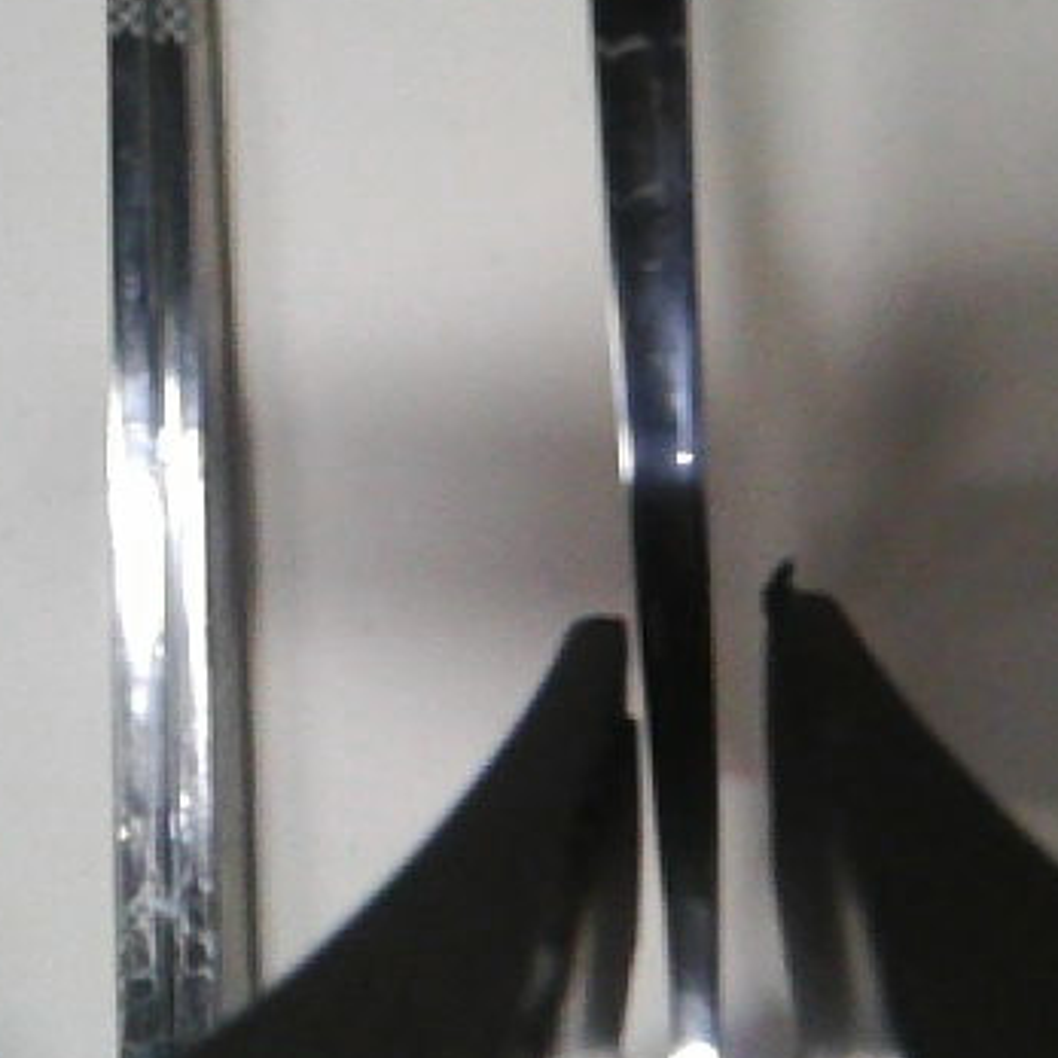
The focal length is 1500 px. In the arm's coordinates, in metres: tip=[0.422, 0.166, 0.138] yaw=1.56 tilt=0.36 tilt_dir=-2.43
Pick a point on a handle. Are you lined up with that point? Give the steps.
Handle: at (641, 224)
Spot straight below the gripper: (715, 721)
Error right in the picture ≈ 0.001 m
Error up in the picture ≈ 0.040 m
Picture right, in the arm's axes = (cos(yaw), sin(yaw)) = (cos(1.56), sin(1.56)) = (0.011, 1.000)
Picture up, in the arm's axes = (-sin(yaw), cos(yaw)) = (-1.000, 0.011)
Move = error right * picture right + error up * picture up = 0.001 * (0.011, 1.000) + 0.040 * (-1.000, 0.011) = (-0.040, 0.001) m
Goal = tip + move = (0.422, 0.166) + (-0.040, 0.001) = (0.382, 0.167) m
Length of the move = sqrt((-0.040)^2 + 0.001^2) = 0.040 m
Lined up (within 0.02 m)? 0.040 >= 0.02, so no
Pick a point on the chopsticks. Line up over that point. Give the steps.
Chopsticks: at (153, 376)
Spot straight below the gripper: (715, 721)
Error right in the picture ≈ -0.056 m
Error up in the picture ≈ 0.024 m
Picture right, in the arm's axes = (cos(yaw), sin(yaw)) = (cos(1.56), sin(1.56)) = (0.011, 1.000)
Picture up, in the arm's axes = (-sin(yaw), cos(yaw)) = (-1.000, 0.011)
Move = error right * picture right + error up * picture up = -0.056 * (0.011, 1.000) + 0.024 * (-1.000, 0.011) = (-0.025, -0.056) m
Goal = tip + move = (0.422, 0.166) + (-0.025, -0.056) = (0.397, 0.110) m
Length of the move = sqrt((-0.025)^2 + (-0.056)^2) = 0.061 m
Lined up before moving (within 0.02 m)? 0.061 >= 0.02, so no
